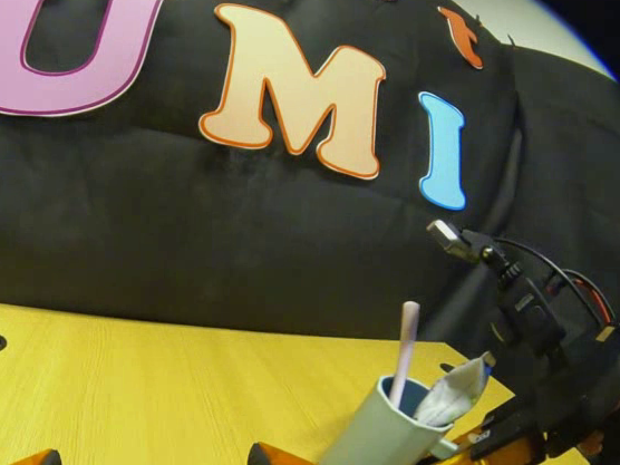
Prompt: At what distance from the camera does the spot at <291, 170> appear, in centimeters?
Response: 58.7cm.

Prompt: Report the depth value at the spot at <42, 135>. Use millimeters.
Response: 380mm.

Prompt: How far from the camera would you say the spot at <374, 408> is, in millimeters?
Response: 265mm.

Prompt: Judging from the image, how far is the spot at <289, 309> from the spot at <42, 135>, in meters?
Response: 0.525m.

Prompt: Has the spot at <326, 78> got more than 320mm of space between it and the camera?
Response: Yes.

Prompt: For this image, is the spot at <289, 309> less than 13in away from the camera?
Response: No.

